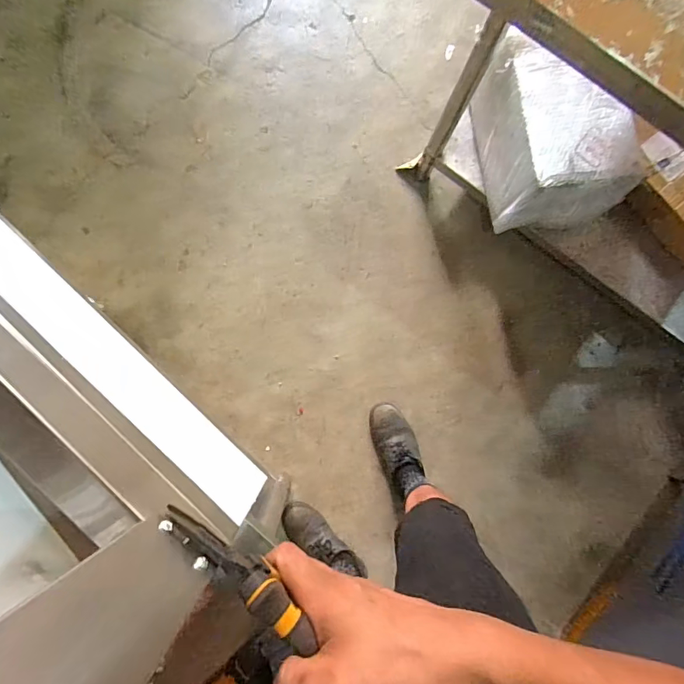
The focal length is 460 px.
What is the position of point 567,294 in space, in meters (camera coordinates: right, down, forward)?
(0.693, -0.146, 1.402)

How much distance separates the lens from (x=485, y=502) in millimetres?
1400

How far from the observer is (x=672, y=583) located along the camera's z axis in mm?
1328

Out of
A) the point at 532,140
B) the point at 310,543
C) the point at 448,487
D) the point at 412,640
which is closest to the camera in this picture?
the point at 412,640

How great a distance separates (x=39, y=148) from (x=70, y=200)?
0.611ft

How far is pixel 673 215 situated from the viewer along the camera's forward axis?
1.239 meters

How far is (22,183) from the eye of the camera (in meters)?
1.390

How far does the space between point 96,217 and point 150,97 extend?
1.398ft

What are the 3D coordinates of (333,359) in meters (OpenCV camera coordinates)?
(-0.026, 0.053, 1.404)

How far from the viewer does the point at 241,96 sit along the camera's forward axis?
146.2cm

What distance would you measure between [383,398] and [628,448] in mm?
764

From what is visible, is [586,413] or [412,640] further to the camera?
[586,413]

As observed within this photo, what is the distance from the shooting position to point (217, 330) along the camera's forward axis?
4.586ft

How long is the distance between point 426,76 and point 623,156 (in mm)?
782

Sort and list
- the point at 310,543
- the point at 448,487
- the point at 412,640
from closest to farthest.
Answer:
the point at 412,640 → the point at 310,543 → the point at 448,487

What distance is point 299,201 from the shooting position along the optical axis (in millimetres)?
1443

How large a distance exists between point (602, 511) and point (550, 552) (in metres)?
0.202

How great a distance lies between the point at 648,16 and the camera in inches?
27.21

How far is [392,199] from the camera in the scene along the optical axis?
144.3 centimetres

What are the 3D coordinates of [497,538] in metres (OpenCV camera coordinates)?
(0.470, 0.593, 1.379)

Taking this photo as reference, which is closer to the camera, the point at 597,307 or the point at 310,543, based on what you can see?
the point at 310,543

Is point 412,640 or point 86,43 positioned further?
point 86,43

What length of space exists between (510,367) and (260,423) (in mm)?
788
